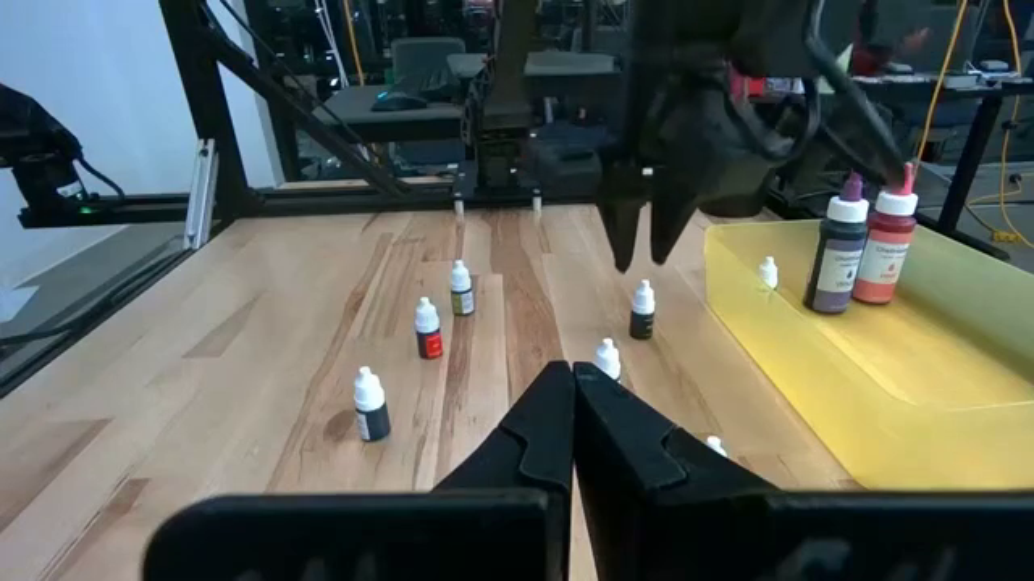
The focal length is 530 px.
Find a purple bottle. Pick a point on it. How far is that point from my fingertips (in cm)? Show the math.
Where the fingertips would meet: pixel (570, 382), depth ≈ 10.9 cm
Purple bottle: pixel (842, 228), depth ≈ 41.9 cm
Ahead = object depth - fingertip depth = 41.9 - 10.9 = 31.0 cm
Right of the fingertips ≈ 24.8 cm
Down from the fingertips ≈ -7.0 cm
Straight-line distance = √(ahead² + right² + down²) = √(31.0² + 24.8² + (-7.0)²) = 40.3 cm
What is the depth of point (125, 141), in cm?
191.3
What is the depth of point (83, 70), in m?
1.762
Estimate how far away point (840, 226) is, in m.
0.419
